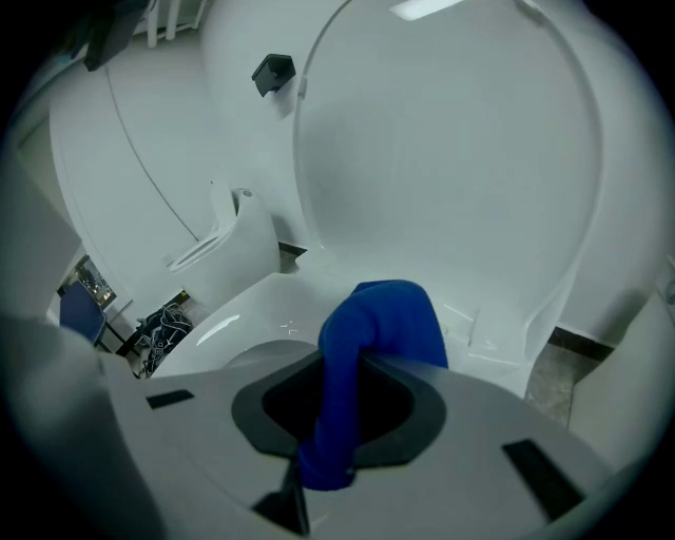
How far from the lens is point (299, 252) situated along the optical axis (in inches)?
47.18

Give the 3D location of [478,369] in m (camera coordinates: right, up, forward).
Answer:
(0.109, -0.078, 0.091)

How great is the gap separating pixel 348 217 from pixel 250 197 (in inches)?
31.97

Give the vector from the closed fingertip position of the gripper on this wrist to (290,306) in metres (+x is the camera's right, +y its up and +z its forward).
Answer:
(-0.061, 0.007, 0.098)

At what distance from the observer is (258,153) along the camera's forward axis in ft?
2.597

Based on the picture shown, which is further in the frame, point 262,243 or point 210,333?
point 262,243

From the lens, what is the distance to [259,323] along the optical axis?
0.663 feet

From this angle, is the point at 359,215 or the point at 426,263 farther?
the point at 359,215

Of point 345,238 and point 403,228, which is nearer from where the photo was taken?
point 403,228

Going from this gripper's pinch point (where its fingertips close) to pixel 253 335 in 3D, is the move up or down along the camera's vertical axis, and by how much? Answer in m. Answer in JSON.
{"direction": "down", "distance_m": 0.035}

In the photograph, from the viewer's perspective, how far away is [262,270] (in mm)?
887

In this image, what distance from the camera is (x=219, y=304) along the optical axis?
75.8 centimetres

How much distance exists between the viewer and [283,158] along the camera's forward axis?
2.297 feet

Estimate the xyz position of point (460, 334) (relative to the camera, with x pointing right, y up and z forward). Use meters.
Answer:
(0.106, -0.056, 0.117)

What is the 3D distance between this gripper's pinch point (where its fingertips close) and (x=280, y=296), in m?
0.135

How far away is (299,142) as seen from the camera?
21.2 centimetres

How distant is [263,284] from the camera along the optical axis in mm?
230

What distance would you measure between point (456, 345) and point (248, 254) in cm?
91.2

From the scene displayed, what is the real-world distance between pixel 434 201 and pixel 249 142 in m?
1.226

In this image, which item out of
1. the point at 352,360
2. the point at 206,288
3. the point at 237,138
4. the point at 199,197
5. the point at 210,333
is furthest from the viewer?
the point at 199,197

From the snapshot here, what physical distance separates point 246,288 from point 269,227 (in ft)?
1.256

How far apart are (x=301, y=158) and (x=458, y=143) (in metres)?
0.223

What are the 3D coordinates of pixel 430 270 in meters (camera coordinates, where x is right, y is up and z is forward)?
(0.097, 0.001, 0.160)

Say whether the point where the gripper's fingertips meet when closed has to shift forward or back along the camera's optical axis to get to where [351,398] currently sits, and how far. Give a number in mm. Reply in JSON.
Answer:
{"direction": "back", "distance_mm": 20}

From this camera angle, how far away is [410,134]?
116 millimetres

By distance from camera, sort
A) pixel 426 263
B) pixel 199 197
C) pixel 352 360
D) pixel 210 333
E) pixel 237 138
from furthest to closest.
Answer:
1. pixel 199 197
2. pixel 237 138
3. pixel 210 333
4. pixel 426 263
5. pixel 352 360

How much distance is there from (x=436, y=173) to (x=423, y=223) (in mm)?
49
